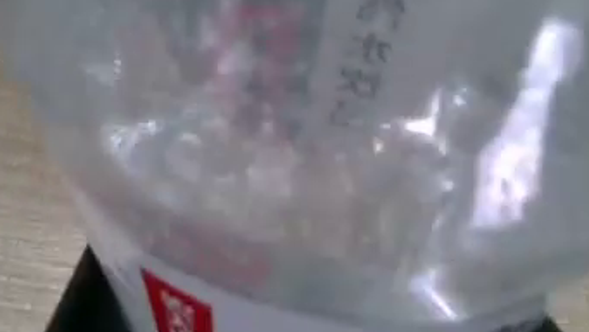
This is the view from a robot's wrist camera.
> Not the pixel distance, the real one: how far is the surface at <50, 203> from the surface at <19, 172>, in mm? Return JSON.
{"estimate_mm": 17}
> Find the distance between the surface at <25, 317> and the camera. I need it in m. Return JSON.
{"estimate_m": 0.173}
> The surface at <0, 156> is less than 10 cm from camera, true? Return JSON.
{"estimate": false}
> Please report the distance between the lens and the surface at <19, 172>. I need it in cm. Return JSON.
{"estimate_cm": 19.7}
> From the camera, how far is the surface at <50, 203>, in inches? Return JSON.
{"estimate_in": 7.7}
